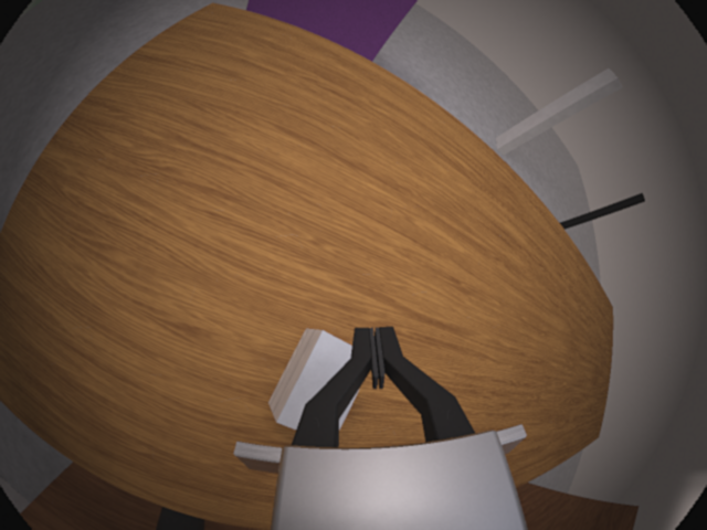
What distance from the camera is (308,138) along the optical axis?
0.27 metres

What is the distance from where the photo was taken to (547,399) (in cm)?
38.6

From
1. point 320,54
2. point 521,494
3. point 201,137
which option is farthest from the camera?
point 521,494

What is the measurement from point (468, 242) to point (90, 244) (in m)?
0.45

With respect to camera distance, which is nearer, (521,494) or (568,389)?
(568,389)

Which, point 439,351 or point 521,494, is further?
point 521,494

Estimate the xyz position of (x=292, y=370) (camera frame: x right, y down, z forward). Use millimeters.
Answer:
(-48, 83, 189)

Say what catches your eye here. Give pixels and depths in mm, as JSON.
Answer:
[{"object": "block", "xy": [308, 375], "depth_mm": 170}]

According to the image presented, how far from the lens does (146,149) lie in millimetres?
184

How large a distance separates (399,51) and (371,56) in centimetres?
75.5

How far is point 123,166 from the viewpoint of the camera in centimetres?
17.1

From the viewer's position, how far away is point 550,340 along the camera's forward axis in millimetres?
416

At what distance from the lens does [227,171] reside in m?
0.22

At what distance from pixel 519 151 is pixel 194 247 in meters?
2.85

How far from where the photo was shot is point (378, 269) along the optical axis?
268mm

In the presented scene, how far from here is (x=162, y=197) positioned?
0.616 ft

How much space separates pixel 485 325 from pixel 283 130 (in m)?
0.36

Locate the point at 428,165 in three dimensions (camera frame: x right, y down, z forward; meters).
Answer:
(0.106, -0.142, 0.339)
